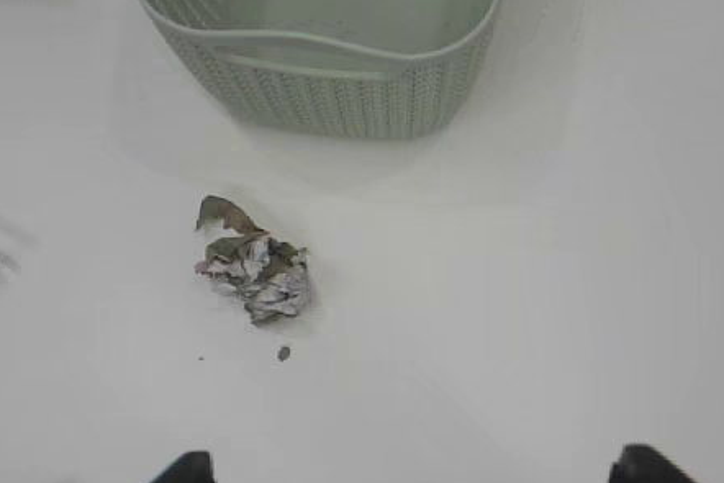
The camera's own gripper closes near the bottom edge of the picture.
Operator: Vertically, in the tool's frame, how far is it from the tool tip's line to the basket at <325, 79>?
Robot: 21 millimetres up
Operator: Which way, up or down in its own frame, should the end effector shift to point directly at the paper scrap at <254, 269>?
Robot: down
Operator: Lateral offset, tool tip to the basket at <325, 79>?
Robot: 30 millimetres to the left
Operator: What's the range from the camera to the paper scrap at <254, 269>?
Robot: 361 millimetres
